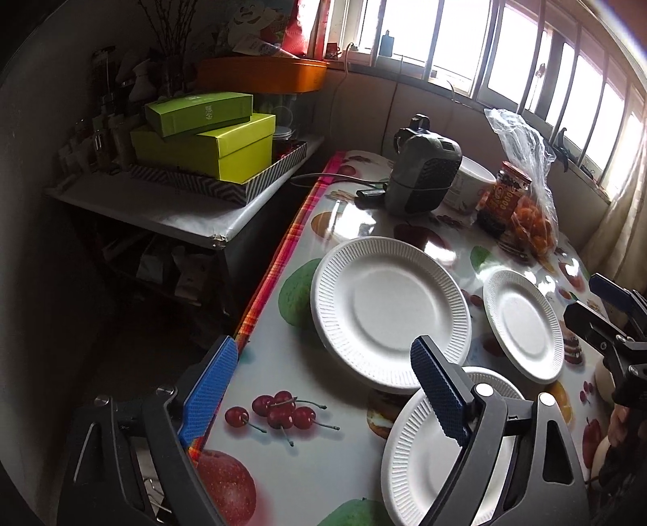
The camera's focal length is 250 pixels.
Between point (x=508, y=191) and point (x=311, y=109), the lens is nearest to point (x=508, y=191).
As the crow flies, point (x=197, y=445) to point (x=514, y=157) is 0.624 m.
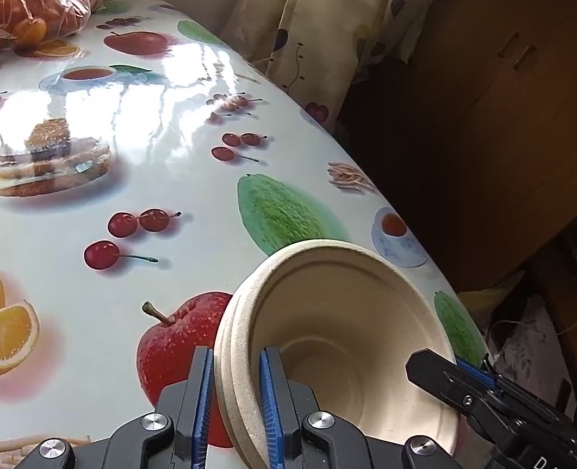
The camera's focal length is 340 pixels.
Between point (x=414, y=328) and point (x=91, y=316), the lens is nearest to point (x=91, y=316).
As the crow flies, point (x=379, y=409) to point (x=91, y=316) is 0.162 m.
